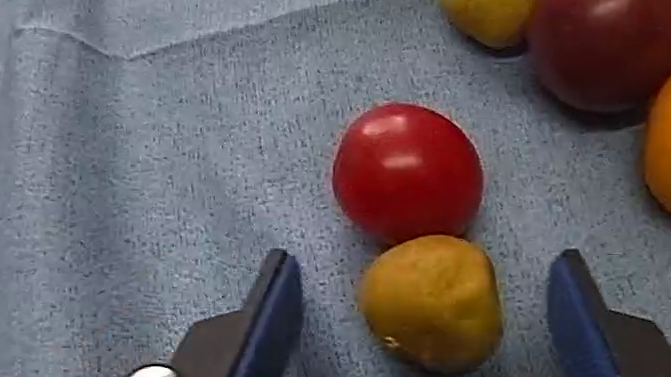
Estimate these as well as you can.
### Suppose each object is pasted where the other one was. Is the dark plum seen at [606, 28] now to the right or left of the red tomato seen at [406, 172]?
Left.

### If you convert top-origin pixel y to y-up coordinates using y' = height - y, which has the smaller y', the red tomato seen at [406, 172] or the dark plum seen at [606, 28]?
The red tomato.

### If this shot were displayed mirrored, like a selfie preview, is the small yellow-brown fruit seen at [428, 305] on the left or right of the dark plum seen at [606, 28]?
Right.

